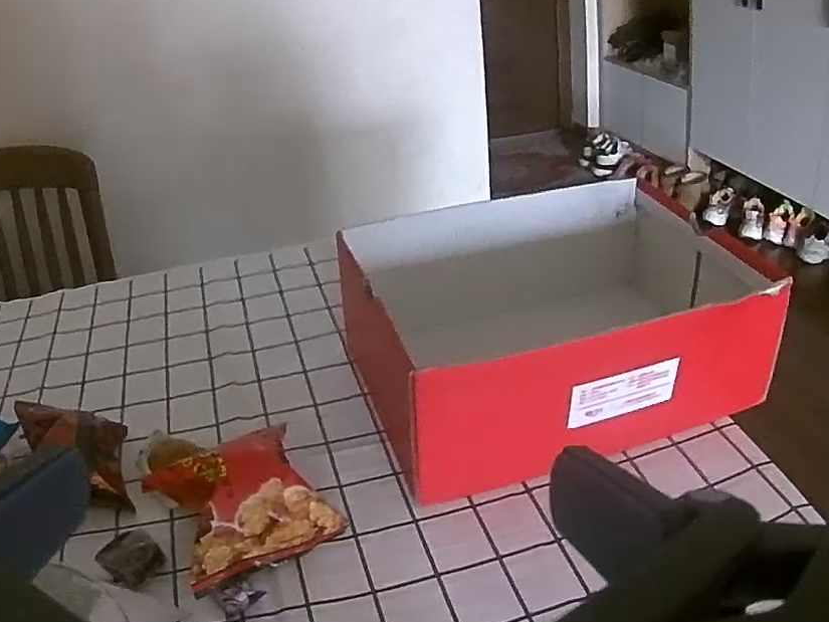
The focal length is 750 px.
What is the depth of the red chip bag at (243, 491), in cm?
44.4
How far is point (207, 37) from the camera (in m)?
1.291
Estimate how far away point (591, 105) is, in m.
3.079
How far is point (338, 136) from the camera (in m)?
1.425
